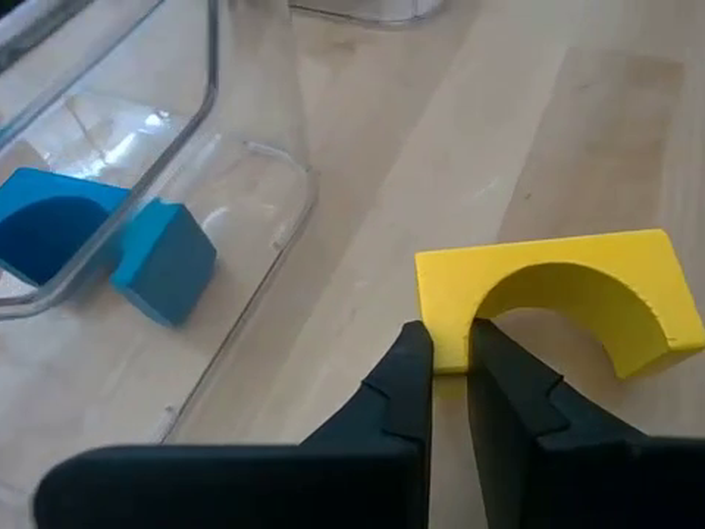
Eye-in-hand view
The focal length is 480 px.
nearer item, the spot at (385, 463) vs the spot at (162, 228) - The spot at (385, 463)
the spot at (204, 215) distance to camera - 18.8 cm
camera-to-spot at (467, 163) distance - 18.1 cm
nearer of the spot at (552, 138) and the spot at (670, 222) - The spot at (670, 222)
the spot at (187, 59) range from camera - 24.4 cm
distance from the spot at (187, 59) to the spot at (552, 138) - 18.0 cm
